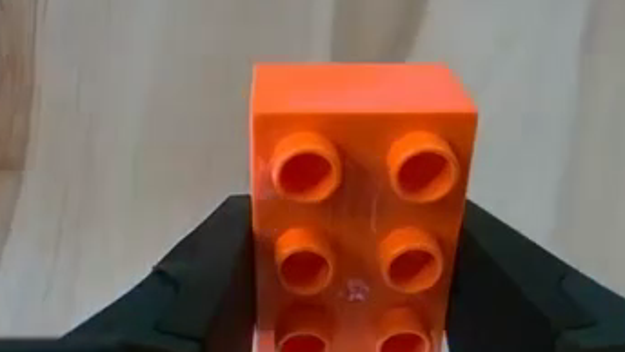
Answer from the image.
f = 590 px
The spot at pixel (551, 200) or the red block seen at (362, 238), which one's closer?
Looks like the red block seen at (362, 238).

Does the camera see the spot at pixel (102, 160) at a greater distance than the spot at pixel (387, 156)?
yep

Let me know the depth of the spot at pixel (120, 258). Report lengths in cm. A rough figure will do.
Close to 17 centimetres.

Need depth of the spot at pixel (206, 31) from the camera. Report lengths in cm. A rough figure will do.
Around 17 centimetres.

